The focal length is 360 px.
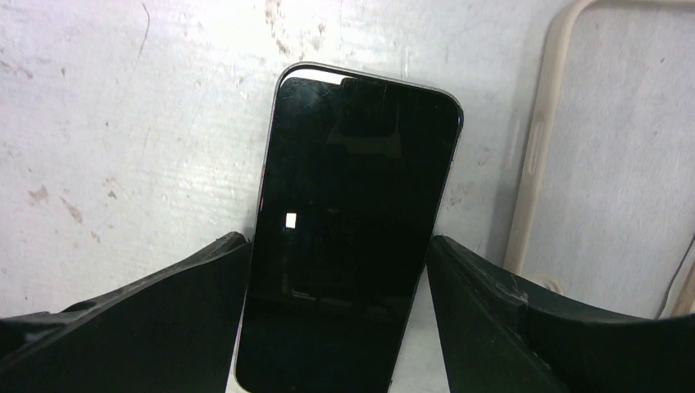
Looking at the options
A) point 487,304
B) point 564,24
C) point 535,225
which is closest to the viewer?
point 487,304

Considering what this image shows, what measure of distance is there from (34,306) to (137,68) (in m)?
0.13

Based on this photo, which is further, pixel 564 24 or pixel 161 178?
pixel 161 178

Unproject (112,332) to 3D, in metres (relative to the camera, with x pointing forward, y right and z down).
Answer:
(0.062, -0.041, 0.024)

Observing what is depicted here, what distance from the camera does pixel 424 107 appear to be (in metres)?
0.13

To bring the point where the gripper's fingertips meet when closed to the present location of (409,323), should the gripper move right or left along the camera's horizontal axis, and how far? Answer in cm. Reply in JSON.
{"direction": "right", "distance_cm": 3.2}

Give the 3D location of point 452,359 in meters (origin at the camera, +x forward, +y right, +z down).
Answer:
(0.113, 0.035, 0.052)

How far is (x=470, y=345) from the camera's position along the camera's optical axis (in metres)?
0.10

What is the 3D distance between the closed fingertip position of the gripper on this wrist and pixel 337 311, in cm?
3.3

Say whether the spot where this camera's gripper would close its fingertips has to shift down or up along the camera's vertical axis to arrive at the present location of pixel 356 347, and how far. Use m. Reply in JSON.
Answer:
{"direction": "down", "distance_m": 0.050}

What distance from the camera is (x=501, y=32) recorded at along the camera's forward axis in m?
0.13

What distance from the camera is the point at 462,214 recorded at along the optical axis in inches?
5.78

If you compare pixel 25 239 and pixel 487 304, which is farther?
pixel 25 239

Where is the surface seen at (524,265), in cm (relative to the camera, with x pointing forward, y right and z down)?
(15.1, 7.7, 3.0)

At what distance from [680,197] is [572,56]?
0.242 ft

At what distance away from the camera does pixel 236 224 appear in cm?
15.2

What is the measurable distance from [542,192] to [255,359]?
0.14m

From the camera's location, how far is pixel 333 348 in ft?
0.52

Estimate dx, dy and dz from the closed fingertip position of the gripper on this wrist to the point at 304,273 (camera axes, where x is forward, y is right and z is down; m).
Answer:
(0.001, -0.014, 0.015)

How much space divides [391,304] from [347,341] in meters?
0.03

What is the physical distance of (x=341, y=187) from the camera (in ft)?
0.46

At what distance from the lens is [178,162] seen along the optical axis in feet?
0.48

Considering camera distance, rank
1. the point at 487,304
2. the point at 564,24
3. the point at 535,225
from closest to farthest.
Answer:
1. the point at 487,304
2. the point at 564,24
3. the point at 535,225

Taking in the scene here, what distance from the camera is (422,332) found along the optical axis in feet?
0.53

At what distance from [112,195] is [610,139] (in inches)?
8.07

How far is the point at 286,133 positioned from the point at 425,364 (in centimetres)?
12.4
